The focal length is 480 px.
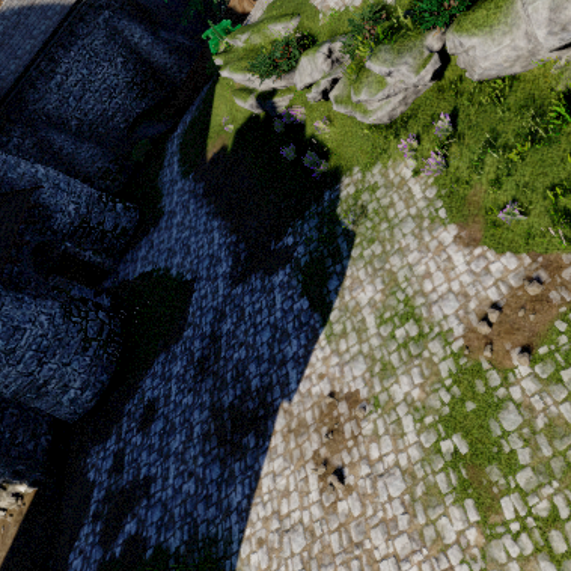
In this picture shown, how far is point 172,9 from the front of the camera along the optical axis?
2973 centimetres

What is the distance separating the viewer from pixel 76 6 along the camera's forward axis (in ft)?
92.2

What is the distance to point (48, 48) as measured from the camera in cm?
2837

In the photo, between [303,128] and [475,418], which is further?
[303,128]

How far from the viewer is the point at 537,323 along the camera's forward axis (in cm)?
941

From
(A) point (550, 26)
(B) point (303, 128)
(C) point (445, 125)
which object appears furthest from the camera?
(B) point (303, 128)

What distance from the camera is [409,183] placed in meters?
13.4

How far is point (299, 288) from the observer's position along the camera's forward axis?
15030 mm

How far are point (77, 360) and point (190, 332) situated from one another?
5.41 metres

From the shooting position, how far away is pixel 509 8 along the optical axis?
1009 centimetres

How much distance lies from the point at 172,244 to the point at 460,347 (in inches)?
632

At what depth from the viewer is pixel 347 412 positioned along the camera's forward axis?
12008mm

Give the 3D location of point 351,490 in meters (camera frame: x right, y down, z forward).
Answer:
(1.52, 4.34, 11.16)

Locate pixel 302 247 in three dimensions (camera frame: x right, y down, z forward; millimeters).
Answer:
(606, -1299, 15734)

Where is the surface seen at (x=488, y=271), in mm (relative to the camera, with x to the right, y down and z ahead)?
(4640, -327, 10563)

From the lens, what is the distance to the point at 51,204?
82.3 ft

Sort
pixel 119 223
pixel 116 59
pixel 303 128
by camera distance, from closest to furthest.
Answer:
pixel 303 128 → pixel 119 223 → pixel 116 59

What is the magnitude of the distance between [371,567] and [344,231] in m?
8.33

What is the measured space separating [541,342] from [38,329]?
721 inches

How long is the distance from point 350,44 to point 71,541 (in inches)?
766

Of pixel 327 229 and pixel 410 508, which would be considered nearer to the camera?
pixel 410 508

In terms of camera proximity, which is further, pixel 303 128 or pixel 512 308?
pixel 303 128

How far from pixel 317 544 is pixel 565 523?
5.28m
